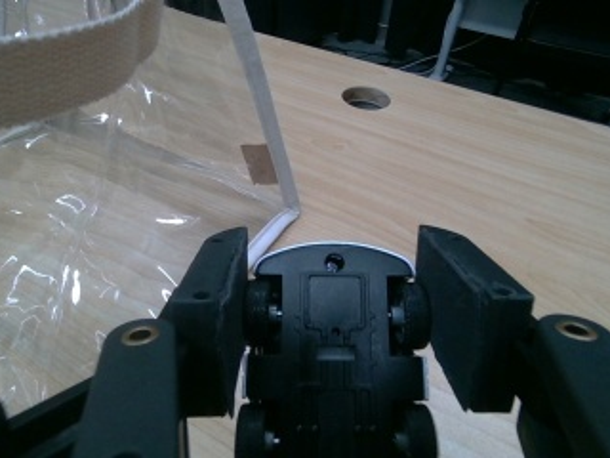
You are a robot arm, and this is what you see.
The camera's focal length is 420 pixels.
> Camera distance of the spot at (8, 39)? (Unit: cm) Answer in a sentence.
Measured from the camera, the spot at (8, 39) is 9 cm away.
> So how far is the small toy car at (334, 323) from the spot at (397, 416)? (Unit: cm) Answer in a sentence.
A string stretched from the small toy car at (334, 323) to the spot at (397, 416) would measure 2 cm.
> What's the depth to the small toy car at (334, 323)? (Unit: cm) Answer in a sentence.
Measured from the camera, the small toy car at (334, 323) is 9 cm away.
